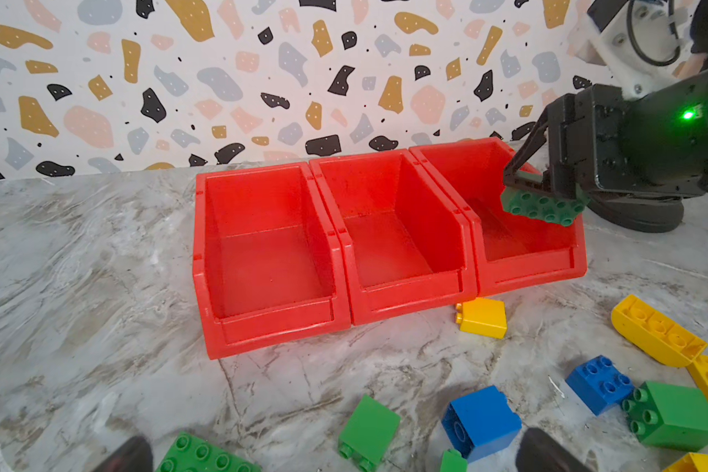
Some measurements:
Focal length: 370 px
> Passing an item from the spot of the blue lego seen at x=481, y=424 to the spot of the green lego seen at x=367, y=433, which image direction does it move: left or right?
A: right
B: left
B
> If you trim the photo inward from its left edge, which gets cut off first, the blue lego seen at x=481, y=424 or the green lego seen at x=367, y=433?
A: the blue lego
B: the green lego
B
